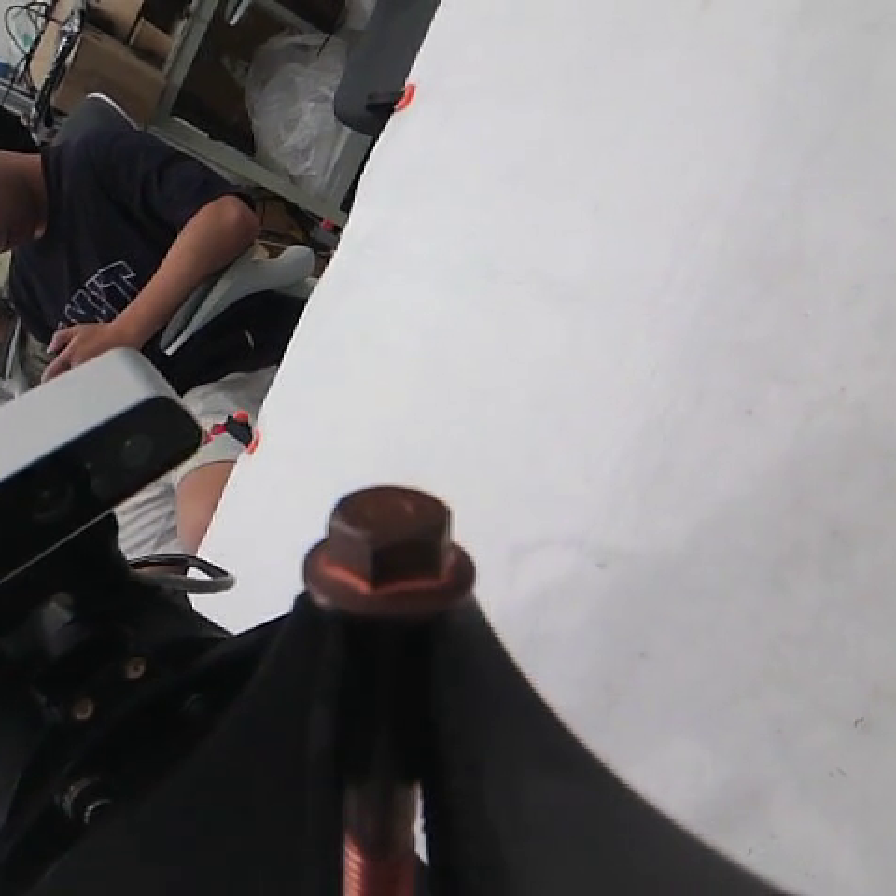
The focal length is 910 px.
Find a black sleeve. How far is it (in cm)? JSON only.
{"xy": [140, 172], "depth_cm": 140.4}
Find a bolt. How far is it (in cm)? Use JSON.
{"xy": [385, 560], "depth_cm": 10.3}
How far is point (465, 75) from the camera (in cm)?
63.5
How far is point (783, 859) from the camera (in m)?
0.266
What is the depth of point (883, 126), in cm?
32.6
